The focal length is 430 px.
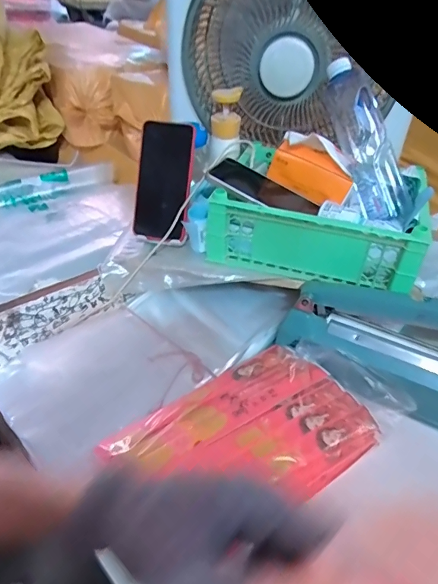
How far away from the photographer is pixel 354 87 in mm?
601

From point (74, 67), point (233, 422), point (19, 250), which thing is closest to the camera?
point (233, 422)

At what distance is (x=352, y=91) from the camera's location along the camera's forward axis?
0.603 meters

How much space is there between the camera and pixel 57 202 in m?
1.148

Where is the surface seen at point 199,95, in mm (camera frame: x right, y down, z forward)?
(-32, -325, 712)

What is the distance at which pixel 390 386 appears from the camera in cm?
53.7

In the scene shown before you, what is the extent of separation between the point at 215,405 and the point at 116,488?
0.996 feet

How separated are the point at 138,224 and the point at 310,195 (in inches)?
10.09

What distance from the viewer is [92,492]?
0.692ft

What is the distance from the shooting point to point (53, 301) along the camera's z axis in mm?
582

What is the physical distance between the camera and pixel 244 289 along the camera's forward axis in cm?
67.9

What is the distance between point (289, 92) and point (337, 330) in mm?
369

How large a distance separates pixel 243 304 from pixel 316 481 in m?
0.300

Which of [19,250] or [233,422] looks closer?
[233,422]

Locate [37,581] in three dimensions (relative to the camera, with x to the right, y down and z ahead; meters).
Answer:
(-0.330, 0.527, 0.783)

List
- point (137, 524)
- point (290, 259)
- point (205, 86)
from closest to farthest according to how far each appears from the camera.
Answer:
point (137, 524), point (290, 259), point (205, 86)

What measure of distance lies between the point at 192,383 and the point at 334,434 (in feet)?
0.604

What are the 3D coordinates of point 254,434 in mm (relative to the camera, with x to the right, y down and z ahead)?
(39, 156, 470)

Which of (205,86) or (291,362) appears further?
(205,86)

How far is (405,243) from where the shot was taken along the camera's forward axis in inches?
20.56

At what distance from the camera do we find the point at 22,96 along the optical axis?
140.8 cm

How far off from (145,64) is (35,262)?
37.24 inches
